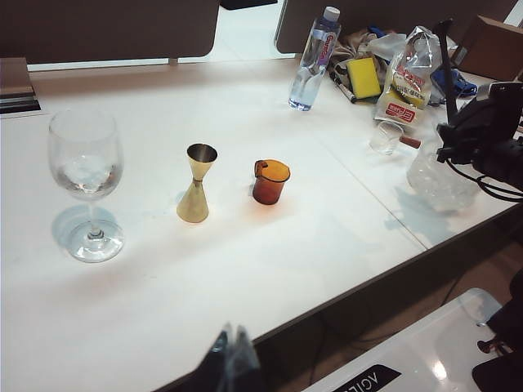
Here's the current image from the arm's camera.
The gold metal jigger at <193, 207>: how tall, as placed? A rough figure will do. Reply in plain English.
Its top is 122 millimeters up.

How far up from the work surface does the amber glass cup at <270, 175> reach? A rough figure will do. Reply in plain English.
Its top is 62 millimeters up.

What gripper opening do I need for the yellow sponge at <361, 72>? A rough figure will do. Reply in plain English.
Just about 72 millimeters.

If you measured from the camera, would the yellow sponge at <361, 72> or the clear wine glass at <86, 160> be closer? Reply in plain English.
It's the clear wine glass.

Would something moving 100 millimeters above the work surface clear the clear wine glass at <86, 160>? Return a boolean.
False

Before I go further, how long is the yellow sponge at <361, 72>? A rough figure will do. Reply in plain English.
102 millimeters.

